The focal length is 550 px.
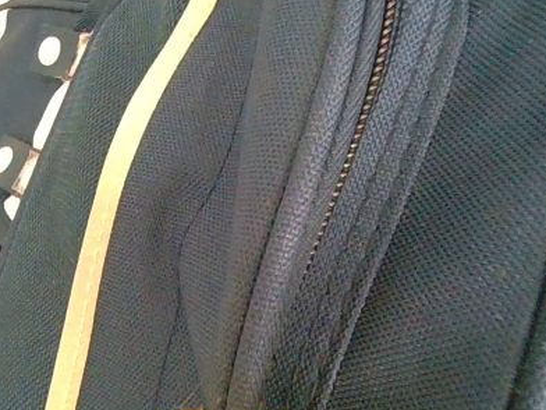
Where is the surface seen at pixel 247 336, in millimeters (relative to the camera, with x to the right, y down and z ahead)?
(-4, 19, 78)

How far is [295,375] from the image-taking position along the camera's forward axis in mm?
86

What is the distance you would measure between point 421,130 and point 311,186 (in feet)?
0.076

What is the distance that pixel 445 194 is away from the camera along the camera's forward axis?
0.091m

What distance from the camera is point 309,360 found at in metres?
0.087

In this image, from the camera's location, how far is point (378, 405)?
8.5cm

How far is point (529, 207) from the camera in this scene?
0.084 m

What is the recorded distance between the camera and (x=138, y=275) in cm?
12.4

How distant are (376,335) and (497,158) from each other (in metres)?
0.034

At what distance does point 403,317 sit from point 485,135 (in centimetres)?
3.2

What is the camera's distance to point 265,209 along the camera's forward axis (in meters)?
0.084

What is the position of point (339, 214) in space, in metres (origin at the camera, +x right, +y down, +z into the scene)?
(0.010, 0.002, 0.087)

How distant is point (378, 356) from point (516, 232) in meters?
0.028

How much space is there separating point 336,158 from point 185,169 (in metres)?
0.047

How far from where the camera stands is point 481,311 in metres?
0.083

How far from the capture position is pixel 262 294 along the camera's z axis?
0.258 ft

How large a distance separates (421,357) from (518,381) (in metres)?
0.014

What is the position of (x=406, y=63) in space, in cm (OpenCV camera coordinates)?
(2.1, -2.2, 9.1)
